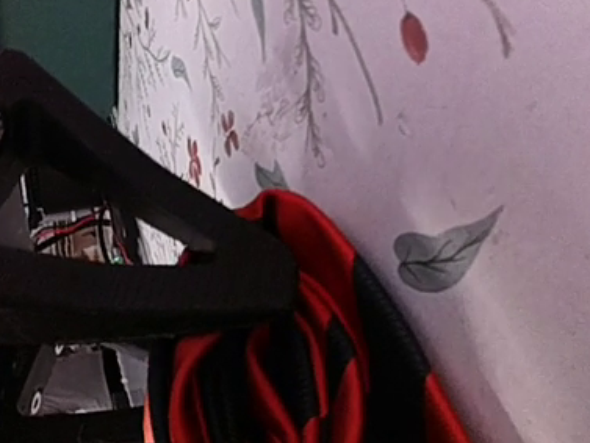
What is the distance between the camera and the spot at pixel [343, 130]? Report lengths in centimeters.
10.0 centimeters.
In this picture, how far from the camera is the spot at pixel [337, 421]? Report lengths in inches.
3.5 inches.
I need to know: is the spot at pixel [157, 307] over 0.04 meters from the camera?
Yes.
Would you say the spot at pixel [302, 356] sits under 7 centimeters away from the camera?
No.
